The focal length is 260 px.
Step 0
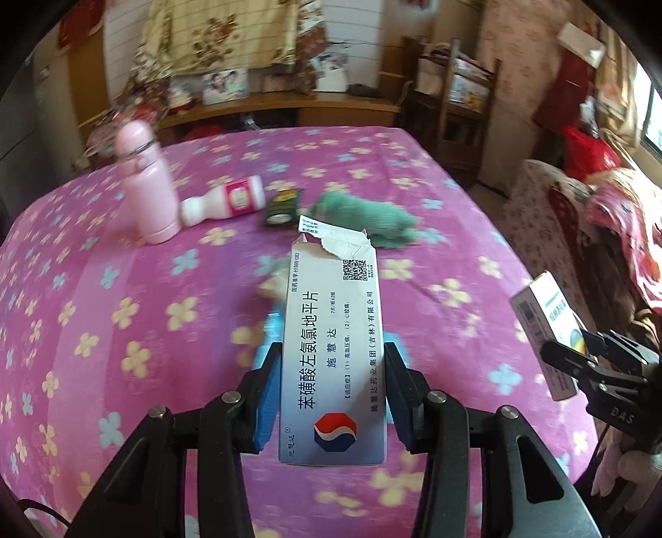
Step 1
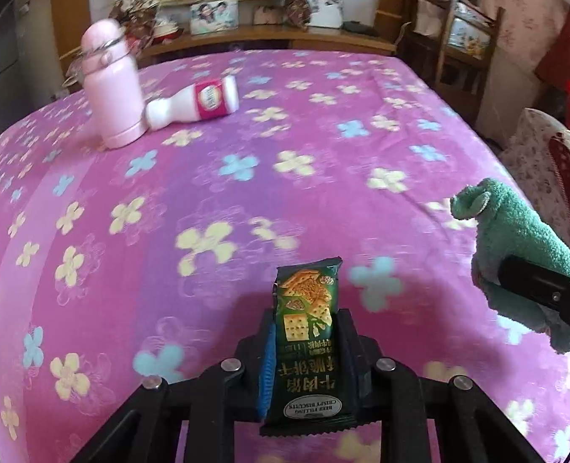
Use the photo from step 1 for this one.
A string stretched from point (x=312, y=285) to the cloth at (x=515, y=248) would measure 10.7 cm.
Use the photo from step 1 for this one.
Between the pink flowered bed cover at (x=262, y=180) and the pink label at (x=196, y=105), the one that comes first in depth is the pink flowered bed cover.
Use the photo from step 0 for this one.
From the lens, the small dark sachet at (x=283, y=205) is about 31.7 cm away.
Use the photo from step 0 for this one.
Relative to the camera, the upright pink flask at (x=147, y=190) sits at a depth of 22.6 cm.
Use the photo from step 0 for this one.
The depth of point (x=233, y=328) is 22.3 cm.
